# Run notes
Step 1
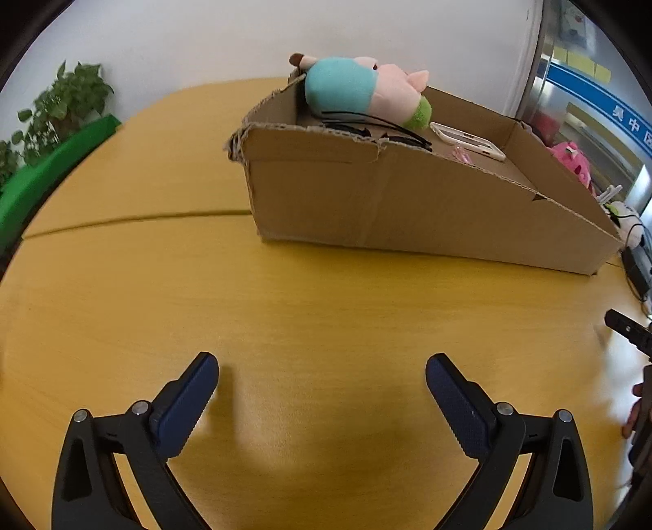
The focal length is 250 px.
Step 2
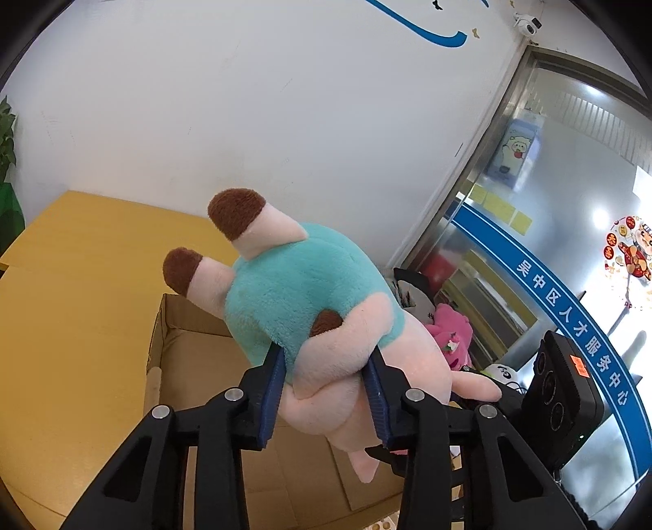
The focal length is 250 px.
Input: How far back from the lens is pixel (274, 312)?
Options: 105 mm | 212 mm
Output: 105 mm
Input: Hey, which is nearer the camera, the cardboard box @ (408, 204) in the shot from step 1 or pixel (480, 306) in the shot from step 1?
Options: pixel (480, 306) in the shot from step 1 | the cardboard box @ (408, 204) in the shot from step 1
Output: the cardboard box @ (408, 204) in the shot from step 1
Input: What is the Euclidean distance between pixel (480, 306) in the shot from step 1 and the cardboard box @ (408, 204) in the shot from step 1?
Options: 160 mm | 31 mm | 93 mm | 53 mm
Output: 93 mm
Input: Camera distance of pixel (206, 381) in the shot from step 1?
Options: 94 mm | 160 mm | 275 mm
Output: 94 mm
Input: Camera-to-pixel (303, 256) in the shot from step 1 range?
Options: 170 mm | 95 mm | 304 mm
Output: 170 mm
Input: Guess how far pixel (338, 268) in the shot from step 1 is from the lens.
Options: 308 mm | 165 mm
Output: 165 mm
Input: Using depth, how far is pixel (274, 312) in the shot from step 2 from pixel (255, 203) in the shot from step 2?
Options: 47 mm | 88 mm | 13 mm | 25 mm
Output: 47 mm
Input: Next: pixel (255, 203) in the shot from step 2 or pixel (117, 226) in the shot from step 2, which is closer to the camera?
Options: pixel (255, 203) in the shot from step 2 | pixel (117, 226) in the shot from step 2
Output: pixel (255, 203) in the shot from step 2
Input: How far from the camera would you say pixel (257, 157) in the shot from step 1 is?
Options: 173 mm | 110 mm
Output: 110 mm
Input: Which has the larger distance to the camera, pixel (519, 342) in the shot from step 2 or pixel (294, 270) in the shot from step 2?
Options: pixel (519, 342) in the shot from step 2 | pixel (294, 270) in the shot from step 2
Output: pixel (519, 342) in the shot from step 2
